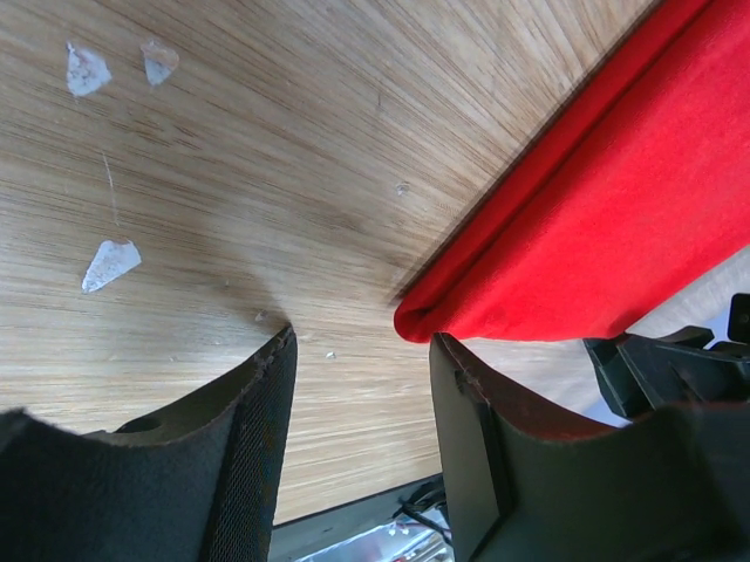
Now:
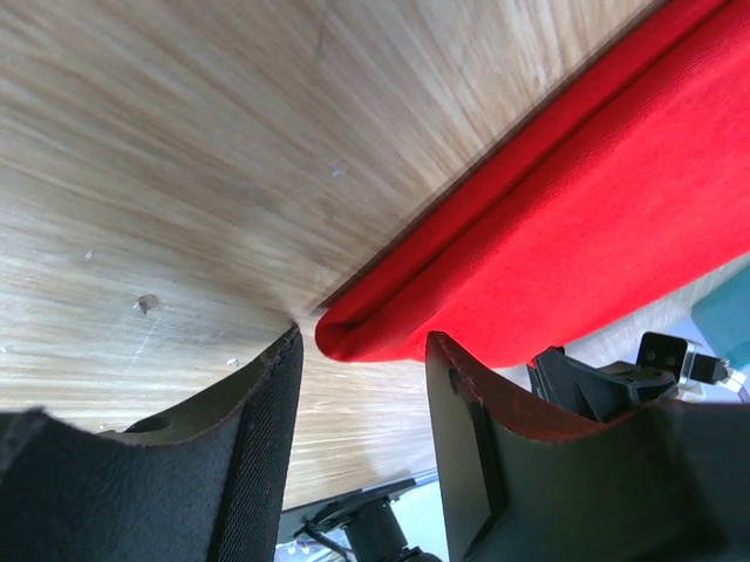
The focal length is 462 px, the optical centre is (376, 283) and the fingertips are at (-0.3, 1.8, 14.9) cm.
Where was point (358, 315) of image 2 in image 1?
[428, 302]
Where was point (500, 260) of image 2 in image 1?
[550, 239]
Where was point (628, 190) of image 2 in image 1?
[669, 156]
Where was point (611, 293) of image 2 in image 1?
[675, 254]
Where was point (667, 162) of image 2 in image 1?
[705, 124]
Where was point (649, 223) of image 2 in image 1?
[701, 182]
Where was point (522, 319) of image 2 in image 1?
[582, 289]
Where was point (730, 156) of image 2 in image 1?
out of view
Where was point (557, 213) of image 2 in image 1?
[598, 190]
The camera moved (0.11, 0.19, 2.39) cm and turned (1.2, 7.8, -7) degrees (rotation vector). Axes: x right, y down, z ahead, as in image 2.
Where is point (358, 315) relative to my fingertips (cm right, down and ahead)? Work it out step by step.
In image 1: (428, 302)
Lens distortion: small
With the camera's turn undone = (428, 302) rotated by (-1.2, -7.8, 7) degrees = (362, 314)
Parallax in x = 362 - 358 = 4 px, too small to triangulate
Depth by eye: about 14.8 cm
Right of the camera = (x - centre x) * depth / focal length = (358 - 376) * 14.8 / 462 = -0.6 cm
Down from the camera = (y - centre y) * depth / focal length = (315 - 283) * 14.8 / 462 = 1.0 cm
Offset = (right, down, depth) - fingertips = (-0.6, 1.0, 14.8) - (-0.3, 1.8, 14.9) = (-0.3, -0.8, -0.1) cm
If I closed now, would that point be between the fingertips? maybe
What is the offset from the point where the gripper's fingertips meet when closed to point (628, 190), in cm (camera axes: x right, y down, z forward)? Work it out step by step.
In image 1: (669, 156)
Lens distortion: small
With the camera's turn undone = (669, 156) rotated by (-1.2, -7.8, 7) degrees = (598, 205)
Parallax in x = 598 - 628 = -30 px
Pixels from centre = 598 - 376 = 222 px
Depth = (focal length * move right - pixels from centre * move ahead) / parallax = (462 * 0.11 - 222 * 2.39) / (-30) = (50.82 - 530.58) / (-30) = -479.76 / (-30) = 16.0 cm
Right of the camera: about 8.9 cm
Down from the camera: about -3.3 cm
Offset = (right, down, depth) - fingertips = (8.9, -3.3, 16.0) - (-0.3, 1.8, 14.9) = (9.2, -5.1, 1.1) cm
If I closed now, would that point be between the fingertips? no
